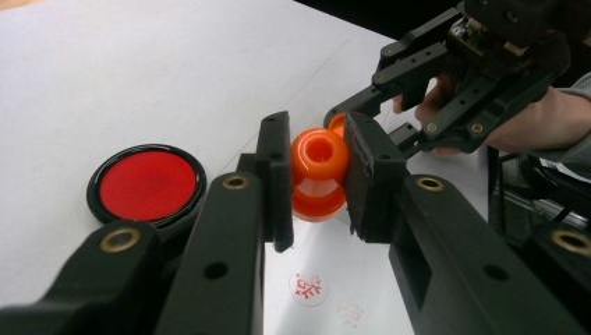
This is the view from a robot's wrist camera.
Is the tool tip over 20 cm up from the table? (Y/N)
N

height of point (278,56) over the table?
0.0 cm

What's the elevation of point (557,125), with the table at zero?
8.2 cm

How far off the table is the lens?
17.3 cm

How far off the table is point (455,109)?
9.3 cm

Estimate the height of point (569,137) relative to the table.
7.4 cm

